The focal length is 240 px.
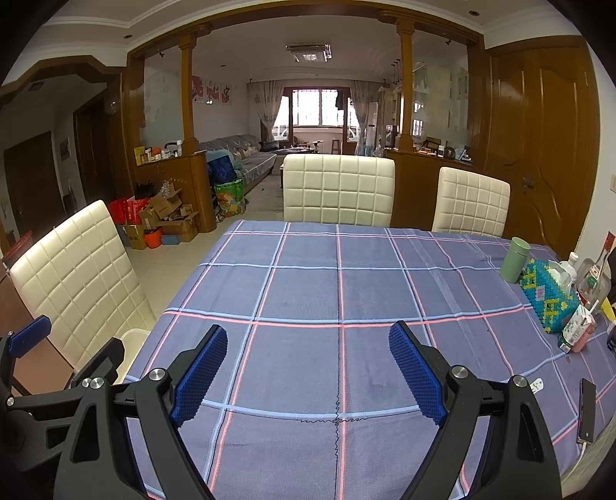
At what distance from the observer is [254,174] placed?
3570 mm

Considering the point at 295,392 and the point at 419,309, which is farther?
the point at 419,309

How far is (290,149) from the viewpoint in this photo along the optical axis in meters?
5.05

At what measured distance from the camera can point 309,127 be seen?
16.494 ft

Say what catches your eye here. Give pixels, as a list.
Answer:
- green cylinder cup (514, 260)
- black phone (587, 409)
- blue-green beaded tissue box (548, 295)

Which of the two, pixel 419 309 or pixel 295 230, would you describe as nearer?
pixel 419 309

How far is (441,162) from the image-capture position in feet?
5.77

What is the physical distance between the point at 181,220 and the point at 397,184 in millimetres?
2084

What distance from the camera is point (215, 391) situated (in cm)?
28.0

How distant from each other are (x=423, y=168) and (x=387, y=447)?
2.12m

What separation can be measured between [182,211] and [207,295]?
2084 millimetres

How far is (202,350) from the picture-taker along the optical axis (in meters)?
0.09

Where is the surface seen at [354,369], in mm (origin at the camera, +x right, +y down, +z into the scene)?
(68, 158, 318)

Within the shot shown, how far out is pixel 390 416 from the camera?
0.817 feet

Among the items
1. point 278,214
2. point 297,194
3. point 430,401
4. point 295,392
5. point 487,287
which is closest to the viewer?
point 430,401

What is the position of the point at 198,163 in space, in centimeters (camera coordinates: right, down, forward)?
(-108.3, -97.7, 203.4)

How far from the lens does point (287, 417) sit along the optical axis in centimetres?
25.5

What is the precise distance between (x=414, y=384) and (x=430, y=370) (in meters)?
0.01
